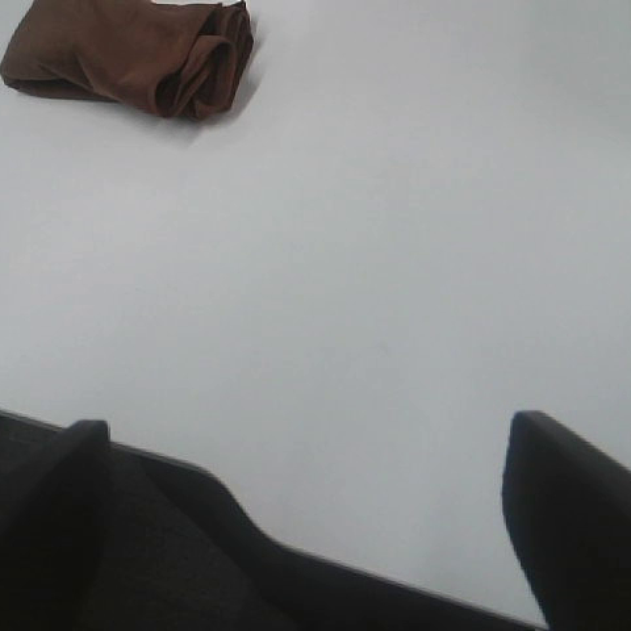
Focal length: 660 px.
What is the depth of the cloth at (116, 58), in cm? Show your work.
Real size ~ 17.7 cm
Edges: (4, 57), (246, 60)
Size in pixels = sqrt((246 - 4)**2 + (60 - 57)**2) = 242 px
Depth = focal length * real size / size in pixels = 660 * 17.7 / 242 = 48.3 cm
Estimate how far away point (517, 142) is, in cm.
43.5
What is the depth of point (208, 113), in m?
0.46
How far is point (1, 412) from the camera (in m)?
0.38
